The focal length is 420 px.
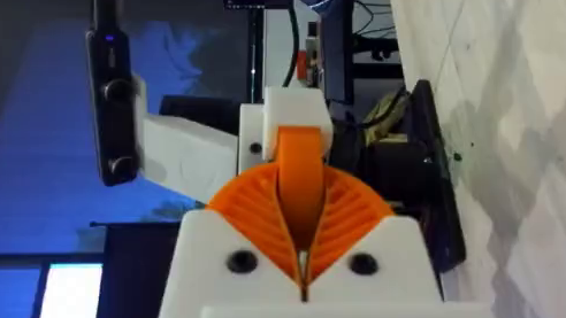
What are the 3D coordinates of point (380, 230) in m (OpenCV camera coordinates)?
(0.034, 0.025, 0.149)

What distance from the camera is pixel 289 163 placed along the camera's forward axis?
16.9 centimetres

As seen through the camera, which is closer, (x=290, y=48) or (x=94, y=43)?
(x=94, y=43)

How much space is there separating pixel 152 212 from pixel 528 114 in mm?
2270

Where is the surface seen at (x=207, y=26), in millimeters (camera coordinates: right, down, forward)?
(-486, -856, 2709)

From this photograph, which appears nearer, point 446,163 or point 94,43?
point 94,43

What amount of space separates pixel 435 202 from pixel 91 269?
2228 millimetres

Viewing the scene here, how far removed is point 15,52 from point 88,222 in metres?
1.268

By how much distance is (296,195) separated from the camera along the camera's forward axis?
17.0cm

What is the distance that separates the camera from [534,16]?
0.271 m

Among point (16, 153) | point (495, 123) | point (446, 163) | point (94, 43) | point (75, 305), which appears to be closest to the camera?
point (94, 43)

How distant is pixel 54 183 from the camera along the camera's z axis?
2394 mm

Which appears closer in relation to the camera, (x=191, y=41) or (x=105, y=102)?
(x=105, y=102)

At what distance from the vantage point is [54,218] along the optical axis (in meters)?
2.323

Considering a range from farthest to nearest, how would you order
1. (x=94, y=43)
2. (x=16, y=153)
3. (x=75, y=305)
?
1. (x=16, y=153)
2. (x=75, y=305)
3. (x=94, y=43)

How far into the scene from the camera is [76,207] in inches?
92.44

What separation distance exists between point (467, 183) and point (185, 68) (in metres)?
2.424

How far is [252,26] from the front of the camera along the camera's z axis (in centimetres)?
267.0

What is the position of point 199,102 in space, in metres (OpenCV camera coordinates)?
(-0.069, -0.047, 0.349)

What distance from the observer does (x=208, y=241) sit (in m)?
0.139

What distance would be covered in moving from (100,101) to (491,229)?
0.314 meters

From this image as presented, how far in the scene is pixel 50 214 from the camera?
7.644ft

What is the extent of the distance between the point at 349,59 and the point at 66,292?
203.8 cm
